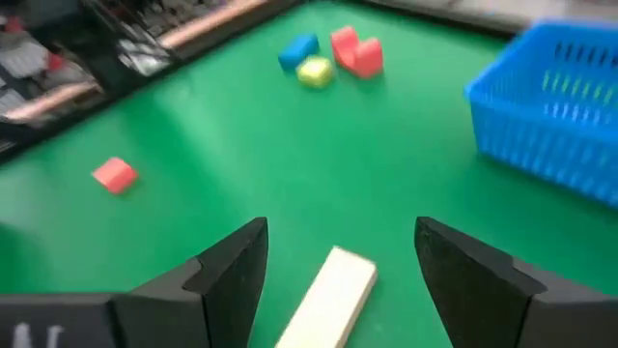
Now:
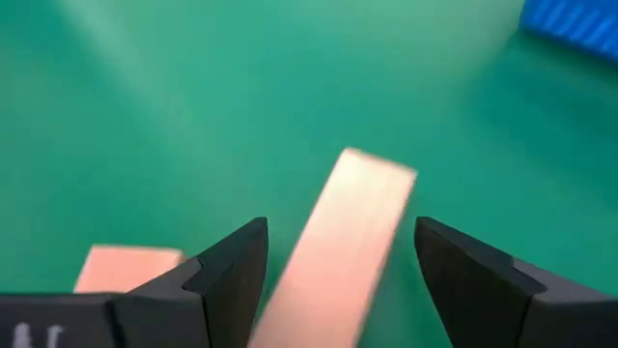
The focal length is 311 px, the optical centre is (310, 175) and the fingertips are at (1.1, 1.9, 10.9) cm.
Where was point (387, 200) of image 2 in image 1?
[357, 281]
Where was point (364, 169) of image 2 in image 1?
[345, 259]
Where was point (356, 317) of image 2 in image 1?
out of view
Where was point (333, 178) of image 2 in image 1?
[325, 264]
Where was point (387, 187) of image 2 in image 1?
[357, 272]
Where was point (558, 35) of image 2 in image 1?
[502, 158]
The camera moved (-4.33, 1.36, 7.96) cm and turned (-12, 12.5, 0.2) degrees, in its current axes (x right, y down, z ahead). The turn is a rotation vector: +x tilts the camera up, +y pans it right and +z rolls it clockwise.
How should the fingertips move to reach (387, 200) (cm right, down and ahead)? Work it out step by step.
Same point in image 1: (357, 281)
Lens distortion: small
With the camera's turn undone = (357, 281) rotated by (12, -12.5, -0.2) degrees = (288, 211)
Parallax in x = 288 - 387 = -99 px
Pixels from centre = 288 - 310 = -22 px
Depth = (focal length · move right - pixels from centre · move ahead) / parallax = (311 · (-4.33) - (-22) · 7.96) / (-99) = (-1346.63 - (-175.12)) / (-99) = -1171.51 / (-99) = 11.8 cm
Right of the camera = (x - centre x) · depth / focal length = (387 - 310) · 11.8 / 311 = 2.9 cm
Down from the camera = (y - centre y) · depth / focal length = (200 - 175) · 11.8 / 311 = 0.9 cm
Offset = (right, down, depth) - fingertips = (2.9, 0.9, 11.8) - (1.1, 1.9, 10.9) = (1.8, -1.0, 0.9) cm
Between the fingers? maybe
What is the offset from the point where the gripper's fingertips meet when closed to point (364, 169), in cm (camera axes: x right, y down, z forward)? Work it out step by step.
Same point in image 1: (345, 259)
Lens distortion: small
With the camera's turn undone = (345, 259) rotated by (12, -12.5, -0.2) degrees = (277, 192)
Parallax in x = 277 - 364 = -87 px
Pixels from centre = 277 - 310 = -33 px
Depth = (focal length · move right - pixels from centre · move ahead) / parallax = (311 · (-4.33) - (-33) · 7.96) / (-87) = (-1346.63 - (-262.68)) / (-87) = -1083.95 / (-87) = 12.5 cm
Right of the camera = (x - centre x) · depth / focal length = (364 - 310) · 12.5 / 311 = 2.2 cm
Down from the camera = (y - centre y) · depth / focal length = (169 - 175) · 12.5 / 311 = -0.2 cm
Offset = (right, down, depth) - fingertips = (2.2, -0.2, 12.5) - (1.1, 1.9, 10.9) = (1.1, -2.1, 1.6) cm
Between the fingers? no
